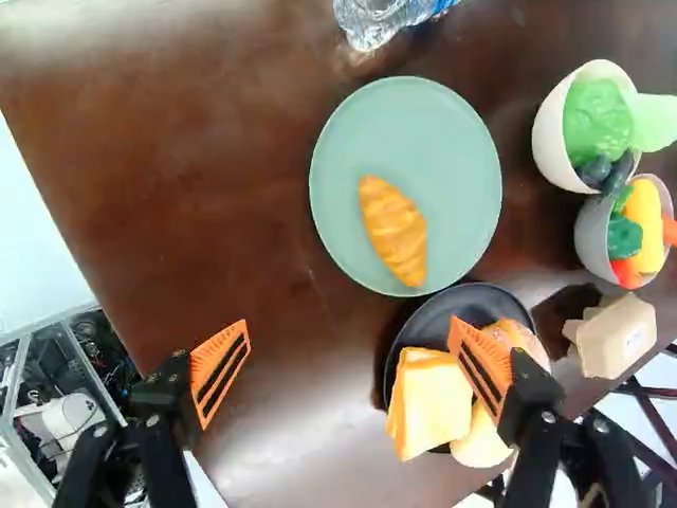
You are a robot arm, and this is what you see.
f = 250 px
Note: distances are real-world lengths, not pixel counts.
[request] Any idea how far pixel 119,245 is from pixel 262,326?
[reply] Estimated: 16 cm.
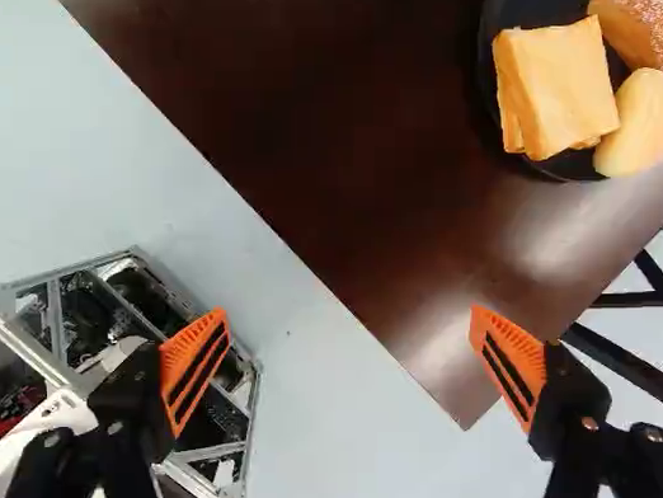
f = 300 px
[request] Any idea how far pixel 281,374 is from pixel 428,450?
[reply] Estimated: 69 cm.
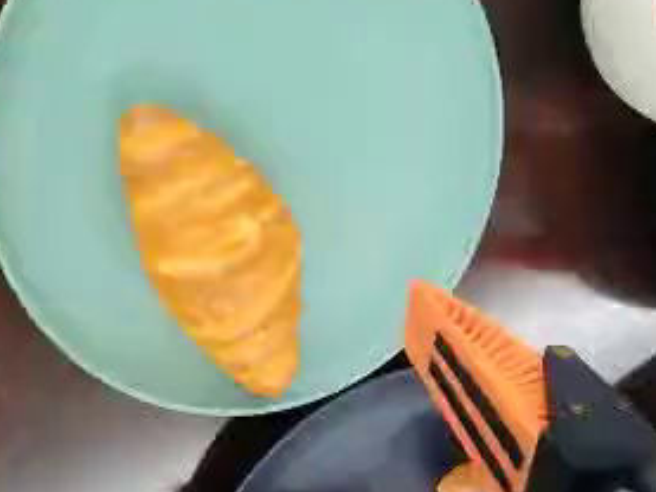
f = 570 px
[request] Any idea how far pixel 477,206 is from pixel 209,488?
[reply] Estimated: 20 cm.
